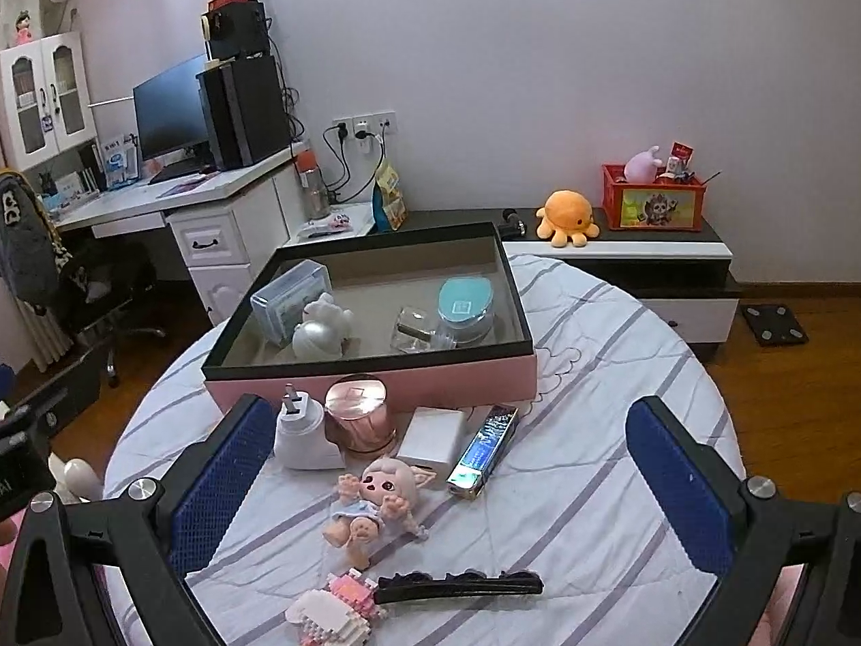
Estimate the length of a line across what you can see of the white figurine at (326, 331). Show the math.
Actual span ≈ 4.3 cm
Edges: (302, 321), (344, 339)
Span in pixels = √((344 - 302)² + (339 - 321)²) = 46 px
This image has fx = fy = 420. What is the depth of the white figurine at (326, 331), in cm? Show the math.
Depth = focal length × actual span / span in pixels = 420 × 4.3 / 46 = 39.3 cm
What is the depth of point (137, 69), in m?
1.47
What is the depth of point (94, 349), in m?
1.58
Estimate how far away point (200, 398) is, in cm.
35.9
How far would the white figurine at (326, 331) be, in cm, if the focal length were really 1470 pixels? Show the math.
Depth = focal length × actual span / span in pixels = 1470 × 4.3 / 46 = 137.4 cm
